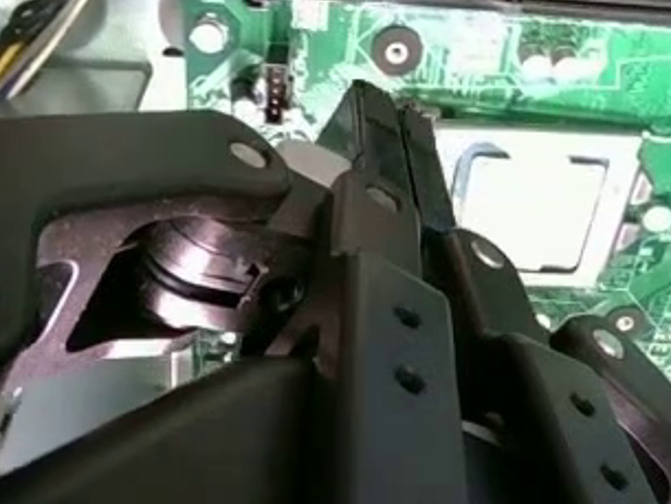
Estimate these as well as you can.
**Question:** Given the surface at [31, 320] and the surface at [419, 243], return the one closer to the camera. Tell me briefly.
**Answer:** Looks like the surface at [31, 320].

**Question:** Which sits closer to the camera, the surface at [535, 16] or the surface at [172, 445], in this frame? Answer in a sentence.
**Answer:** That's the surface at [172, 445].

**Question:** Quick one: depth of the surface at [416, 269]? Tell me briefly.
**Answer:** Looks like 11.9 cm.

